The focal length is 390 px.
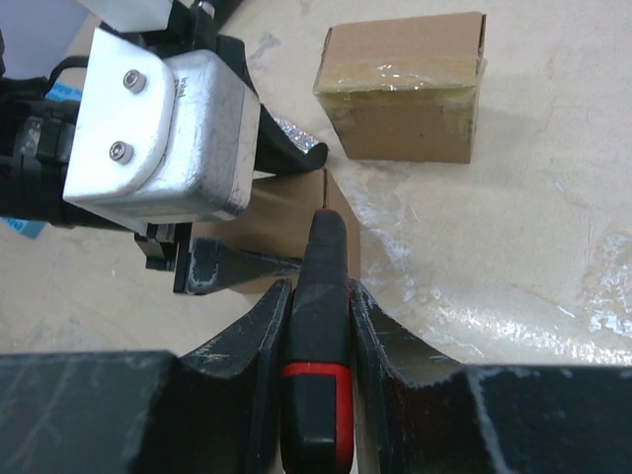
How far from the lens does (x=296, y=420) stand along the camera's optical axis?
0.090 m

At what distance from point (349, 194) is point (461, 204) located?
9.9 centimetres

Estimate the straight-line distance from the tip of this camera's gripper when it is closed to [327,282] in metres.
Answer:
0.024

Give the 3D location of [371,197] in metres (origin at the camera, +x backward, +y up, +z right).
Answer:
(-0.350, 0.040, 0.043)

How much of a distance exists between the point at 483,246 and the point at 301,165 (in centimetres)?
16.2

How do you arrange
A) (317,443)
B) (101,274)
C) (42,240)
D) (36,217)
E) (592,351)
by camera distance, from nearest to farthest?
(317,443) → (36,217) → (592,351) → (101,274) → (42,240)

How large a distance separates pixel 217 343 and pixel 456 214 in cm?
27.5

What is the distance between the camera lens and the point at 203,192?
9.8 centimetres

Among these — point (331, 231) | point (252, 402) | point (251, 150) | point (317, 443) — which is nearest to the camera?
point (252, 402)

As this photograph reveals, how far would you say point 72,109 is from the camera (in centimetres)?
16.5

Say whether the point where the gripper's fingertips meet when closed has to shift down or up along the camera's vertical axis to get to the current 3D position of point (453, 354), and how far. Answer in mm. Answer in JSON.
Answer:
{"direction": "down", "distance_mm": 65}

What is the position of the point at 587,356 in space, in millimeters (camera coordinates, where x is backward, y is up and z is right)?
(-263, -78, 180)

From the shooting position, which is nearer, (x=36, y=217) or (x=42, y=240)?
(x=36, y=217)

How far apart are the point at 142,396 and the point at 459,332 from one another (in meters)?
0.289

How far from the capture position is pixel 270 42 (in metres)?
0.456

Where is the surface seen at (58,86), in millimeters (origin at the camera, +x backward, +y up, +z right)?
(-522, 213, -361)

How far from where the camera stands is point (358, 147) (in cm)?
34.5

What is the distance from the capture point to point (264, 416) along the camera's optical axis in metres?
0.075

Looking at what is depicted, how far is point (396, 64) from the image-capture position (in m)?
0.264

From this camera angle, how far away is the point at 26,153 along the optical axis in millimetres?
155

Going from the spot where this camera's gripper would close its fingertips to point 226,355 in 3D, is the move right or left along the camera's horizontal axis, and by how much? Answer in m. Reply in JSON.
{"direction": "left", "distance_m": 0.018}

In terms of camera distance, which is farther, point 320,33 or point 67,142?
point 320,33

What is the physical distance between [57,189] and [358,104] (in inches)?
7.89

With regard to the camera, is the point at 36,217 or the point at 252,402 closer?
the point at 252,402

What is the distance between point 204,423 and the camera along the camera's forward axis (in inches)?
1.97

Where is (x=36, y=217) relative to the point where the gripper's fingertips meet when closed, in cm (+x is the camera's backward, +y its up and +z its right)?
(-2.1, 2.9, -12.7)

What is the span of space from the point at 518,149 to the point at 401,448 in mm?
324
